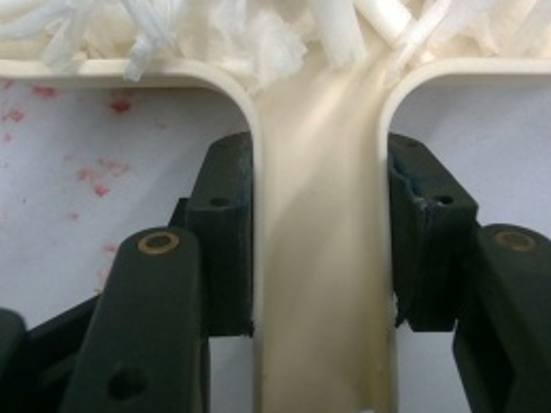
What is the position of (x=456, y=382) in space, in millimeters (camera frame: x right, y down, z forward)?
(48, 46, 120)

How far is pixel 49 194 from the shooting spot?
0.116 metres

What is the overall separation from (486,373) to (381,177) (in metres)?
0.038

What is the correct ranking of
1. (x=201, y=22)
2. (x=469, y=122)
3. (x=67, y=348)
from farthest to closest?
(x=469, y=122) > (x=201, y=22) > (x=67, y=348)

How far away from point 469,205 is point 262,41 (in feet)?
0.156

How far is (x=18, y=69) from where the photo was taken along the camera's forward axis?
8.1 centimetres

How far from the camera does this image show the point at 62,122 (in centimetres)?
11.4

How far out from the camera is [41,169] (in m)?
0.115

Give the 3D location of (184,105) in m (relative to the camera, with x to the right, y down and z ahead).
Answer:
(-0.022, -0.025, 0.114)

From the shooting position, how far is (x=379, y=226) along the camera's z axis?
9.0cm

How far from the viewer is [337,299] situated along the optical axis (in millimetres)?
92

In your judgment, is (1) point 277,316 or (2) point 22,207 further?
(2) point 22,207

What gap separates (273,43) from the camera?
0.087 m

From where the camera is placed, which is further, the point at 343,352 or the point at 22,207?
the point at 22,207

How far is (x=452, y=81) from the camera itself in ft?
0.337

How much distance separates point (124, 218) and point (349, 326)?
0.203ft

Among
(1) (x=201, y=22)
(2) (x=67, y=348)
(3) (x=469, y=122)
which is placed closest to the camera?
(2) (x=67, y=348)

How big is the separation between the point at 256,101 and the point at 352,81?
0.020 m

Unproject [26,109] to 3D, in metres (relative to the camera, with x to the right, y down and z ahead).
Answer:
(-0.061, -0.024, 0.114)

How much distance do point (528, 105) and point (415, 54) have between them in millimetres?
44

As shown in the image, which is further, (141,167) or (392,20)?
(141,167)

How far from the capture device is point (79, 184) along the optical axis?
0.115 metres

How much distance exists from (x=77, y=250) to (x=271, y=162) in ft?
0.191
